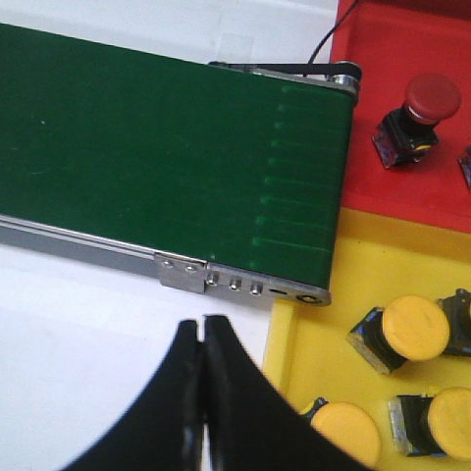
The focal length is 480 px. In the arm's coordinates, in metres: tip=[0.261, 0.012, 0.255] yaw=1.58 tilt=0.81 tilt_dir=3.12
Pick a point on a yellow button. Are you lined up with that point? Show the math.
Yellow button: at (464, 426)
Where the gripper would land, going straight down: (200, 422)
Gap right in the picture ≈ 0.141 m
Gap up in the picture ≈ -0.008 m
Picture right, in the arm's axes = (cos(yaw), sin(yaw)) = (cos(1.58), sin(1.58)) = (-0.009, 1.000)
Picture up, in the arm's axes = (-sin(yaw), cos(yaw)) = (-1.000, -0.009)
Move = gap right · picture right + gap up · picture up = 0.141 · (-0.009, 1.000) + (-0.008) · (-1.000, -0.009) = (0.007, 0.141) m
New position = tip + move = (0.261, 0.012) + (0.007, 0.141) = (0.268, 0.153) m
Length of the move = √(0.007² + 0.141²) = 0.141 m
Lined up (within 0.02 m)? 0.141 ≥ 0.02, so no
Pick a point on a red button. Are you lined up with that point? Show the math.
Red button: at (432, 95)
Where the gripper would land, going straight down: (200, 422)
Gap right in the picture ≈ 0.164 m
Gap up in the picture ≈ 0.204 m
Picture right, in the arm's axes = (cos(yaw), sin(yaw)) = (cos(1.58), sin(1.58)) = (-0.009, 1.000)
Picture up, in the arm's axes = (-sin(yaw), cos(yaw)) = (-1.000, -0.009)
Move = gap right · picture right + gap up · picture up = 0.164 · (-0.009, 1.000) + 0.204 · (-1.000, -0.009) = (-0.205, 0.162) m
New position = tip + move = (0.261, 0.012) + (-0.205, 0.162) = (0.056, 0.174) m
Length of the move = √((-0.205)² + 0.162²) = 0.261 m
Lined up (within 0.02 m)? 0.261 ≥ 0.02, so no
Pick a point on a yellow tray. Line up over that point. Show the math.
Yellow tray: at (389, 257)
Where the gripper would land, going straight down: (200, 422)
Gap right in the picture ≈ 0.147 m
Gap up in the picture ≈ 0.115 m
Picture right, in the arm's axes = (cos(yaw), sin(yaw)) = (cos(1.58), sin(1.58)) = (-0.009, 1.000)
Picture up, in the arm's axes = (-sin(yaw), cos(yaw)) = (-1.000, -0.009)
Move = gap right · picture right + gap up · picture up = 0.147 · (-0.009, 1.000) + 0.115 · (-1.000, -0.009) = (-0.116, 0.146) m
New position = tip + move = (0.261, 0.012) + (-0.116, 0.146) = (0.145, 0.158) m
Length of the move = √((-0.116)² + 0.146²) = 0.186 m
Lined up already (within 0.02 m)? 0.186 ≥ 0.02, so no
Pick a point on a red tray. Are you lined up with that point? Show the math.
Red tray: at (399, 41)
Where the gripper would land, going straight down: (200, 422)
Gap right in the picture ≈ 0.191 m
Gap up in the picture ≈ 0.325 m
Picture right, in the arm's axes = (cos(yaw), sin(yaw)) = (cos(1.58), sin(1.58)) = (-0.009, 1.000)
Picture up, in the arm's axes = (-sin(yaw), cos(yaw)) = (-1.000, -0.009)
Move = gap right · picture right + gap up · picture up = 0.191 · (-0.009, 1.000) + 0.325 · (-1.000, -0.009) = (-0.327, 0.188) m
New position = tip + move = (0.261, 0.012) + (-0.327, 0.188) = (-0.066, 0.200) m
Length of the move = √((-0.327)² + 0.188²) = 0.377 m
Lined up (within 0.02 m)? 0.377 ≥ 0.02, so no
